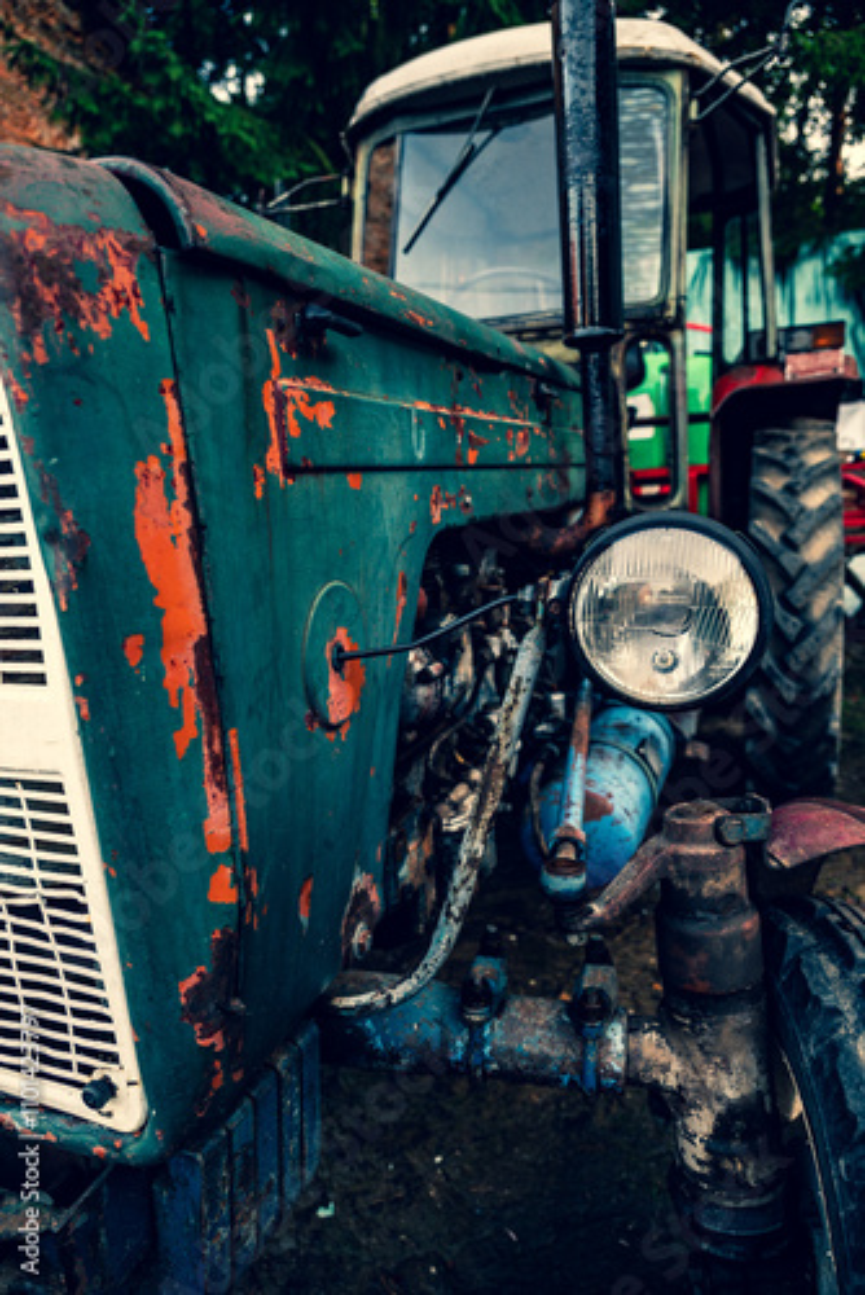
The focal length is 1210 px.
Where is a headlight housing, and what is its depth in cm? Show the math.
Location: (669, 609)
Opposite edges: (568, 612), (770, 607)
Span in pixels = √((770 - 568)² + (612 - 607)²) = 202 px
Actual span ≈ 17.1 cm
Distance = focal length · actual span / span in pixels = 1210 · 17.1 / 202 = 102.4 cm
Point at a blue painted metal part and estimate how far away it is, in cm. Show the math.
Location: (612, 791)
Opposite edges: (547, 887), (651, 713)
Span in pixels = √((651 - 547)² + (887 - 713)²) = 203 px
Actual span ≈ 22.6 cm
Distance = focal length · actual span / span in pixels = 1210 · 22.6 / 203 = 134.7 cm
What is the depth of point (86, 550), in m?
0.728
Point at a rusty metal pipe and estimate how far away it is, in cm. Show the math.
Location: (713, 1034)
Opposite edges: (697, 801), (734, 1257)
Span in pixels = √((734 - 697)² + (1257 - 801)²) = 457 px
Actual span ≈ 37.9 cm
Distance = focal length · actual span / span in pixels = 1210 · 37.9 / 457 = 100.3 cm
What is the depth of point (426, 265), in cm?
169.4
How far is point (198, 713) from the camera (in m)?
0.785
